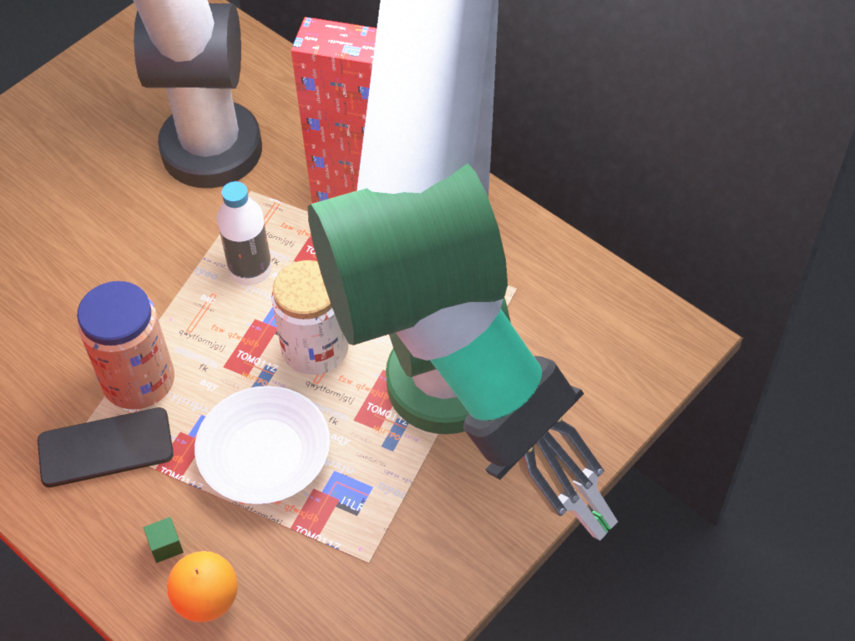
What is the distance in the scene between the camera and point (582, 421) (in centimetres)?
160.4

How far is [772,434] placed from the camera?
7.732ft

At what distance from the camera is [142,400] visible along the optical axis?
1602 mm

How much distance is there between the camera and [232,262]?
1691mm

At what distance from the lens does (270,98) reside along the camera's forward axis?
191.1cm

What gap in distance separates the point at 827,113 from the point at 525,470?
25.02 inches

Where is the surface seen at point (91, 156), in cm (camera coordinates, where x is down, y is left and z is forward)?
(-22.3, 45.6, 185.5)

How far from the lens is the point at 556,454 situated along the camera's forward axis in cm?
108.9

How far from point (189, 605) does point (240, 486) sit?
171mm

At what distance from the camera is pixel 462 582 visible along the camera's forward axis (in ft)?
4.895

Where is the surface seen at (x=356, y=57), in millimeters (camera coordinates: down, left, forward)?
(-298, 80, 1542)

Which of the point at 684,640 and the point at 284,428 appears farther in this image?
the point at 684,640

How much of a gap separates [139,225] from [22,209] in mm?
162

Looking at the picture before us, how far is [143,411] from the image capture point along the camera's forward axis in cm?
161.1

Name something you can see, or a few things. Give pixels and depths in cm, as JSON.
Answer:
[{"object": "block", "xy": [163, 539], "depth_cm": 149.3}, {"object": "bottle", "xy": [243, 236], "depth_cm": 164.2}]

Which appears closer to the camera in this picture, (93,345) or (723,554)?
(93,345)

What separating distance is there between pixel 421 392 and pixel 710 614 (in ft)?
2.745

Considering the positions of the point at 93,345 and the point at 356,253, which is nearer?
the point at 356,253
